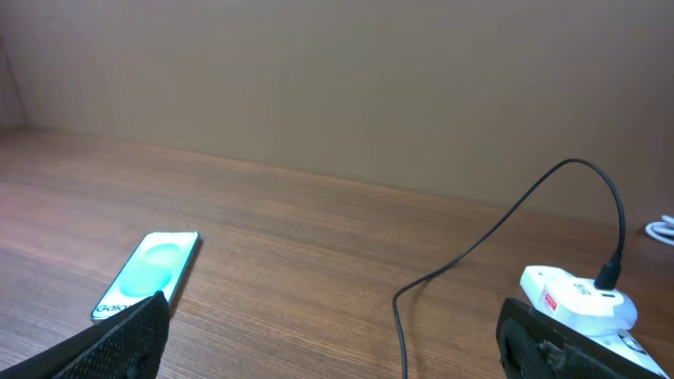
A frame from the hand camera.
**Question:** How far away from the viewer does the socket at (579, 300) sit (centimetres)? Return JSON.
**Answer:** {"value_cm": 30.1}

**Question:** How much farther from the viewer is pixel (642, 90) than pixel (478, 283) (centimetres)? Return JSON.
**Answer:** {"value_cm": 7.3}

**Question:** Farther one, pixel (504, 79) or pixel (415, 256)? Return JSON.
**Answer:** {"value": "pixel (504, 79)"}

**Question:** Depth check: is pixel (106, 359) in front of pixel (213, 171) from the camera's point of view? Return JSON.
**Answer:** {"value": true}

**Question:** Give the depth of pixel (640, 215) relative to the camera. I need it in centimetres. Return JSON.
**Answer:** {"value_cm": 53.4}

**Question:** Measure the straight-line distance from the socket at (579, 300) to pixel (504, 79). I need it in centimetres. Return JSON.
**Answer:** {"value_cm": 34.5}

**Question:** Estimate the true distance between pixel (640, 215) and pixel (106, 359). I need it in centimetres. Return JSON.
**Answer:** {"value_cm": 70.6}

